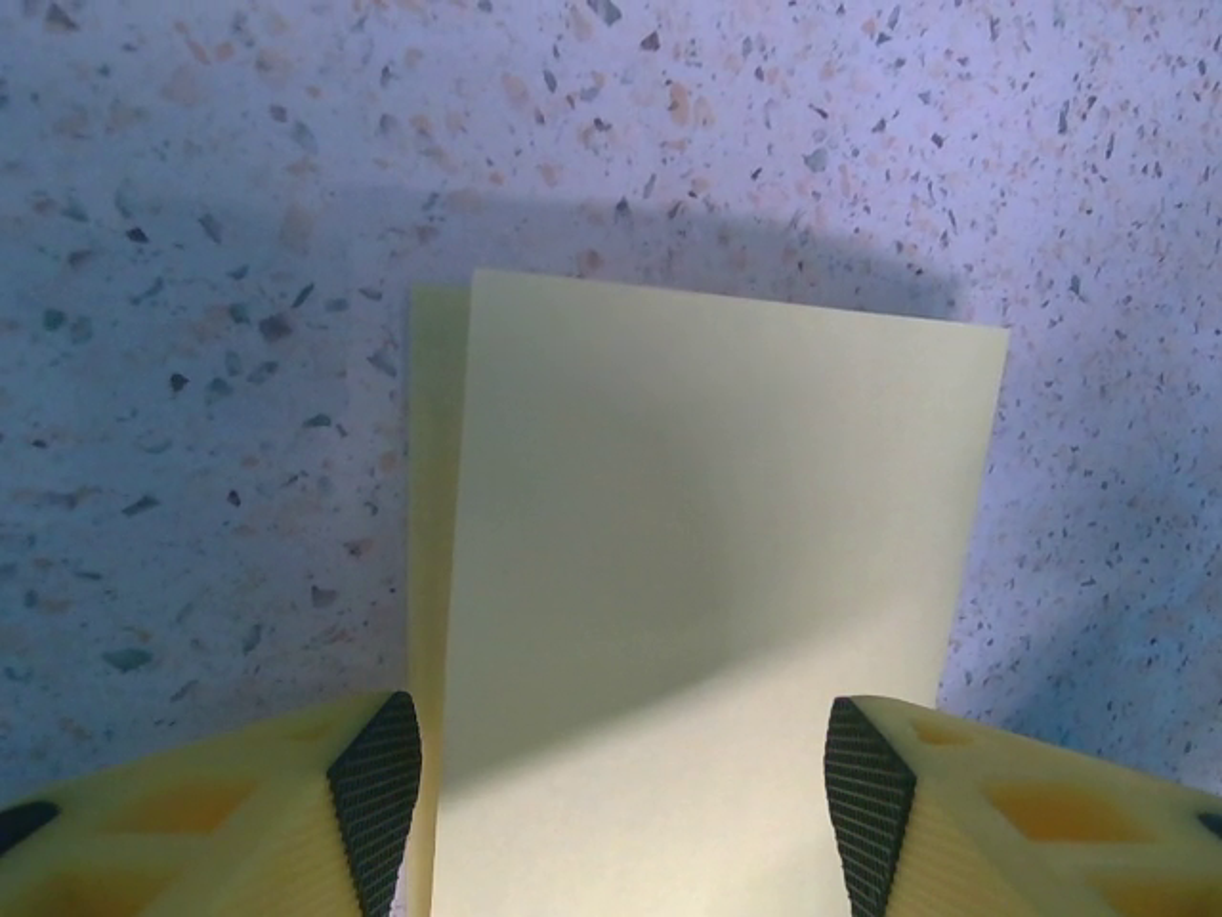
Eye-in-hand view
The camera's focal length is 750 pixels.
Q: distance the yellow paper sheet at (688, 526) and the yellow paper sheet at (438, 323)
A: 2 inches
